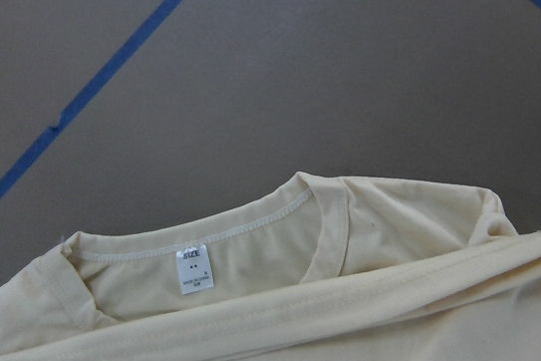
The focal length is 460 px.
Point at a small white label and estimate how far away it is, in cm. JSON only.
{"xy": [193, 263], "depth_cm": 28.2}
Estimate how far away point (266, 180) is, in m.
0.286
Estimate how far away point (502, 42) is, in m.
0.279
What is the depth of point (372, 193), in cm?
27.4
